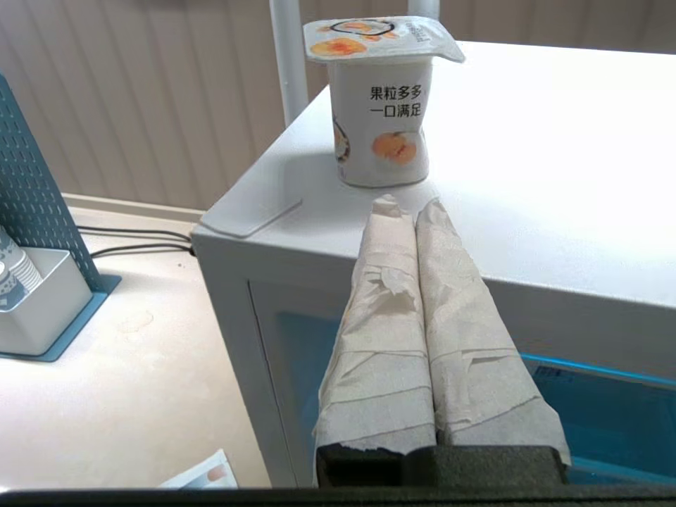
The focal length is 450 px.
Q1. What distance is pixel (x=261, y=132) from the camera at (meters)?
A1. Roughly 0.857 meters.

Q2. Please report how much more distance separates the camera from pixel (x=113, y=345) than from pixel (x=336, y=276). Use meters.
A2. About 0.578 meters further away.

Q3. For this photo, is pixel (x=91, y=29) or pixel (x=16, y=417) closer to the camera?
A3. Pixel (x=16, y=417), by the look of it.

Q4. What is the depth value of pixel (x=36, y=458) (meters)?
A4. Estimated at 0.616 meters.

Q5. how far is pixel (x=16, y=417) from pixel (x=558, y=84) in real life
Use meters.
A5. They're about 0.782 meters apart.

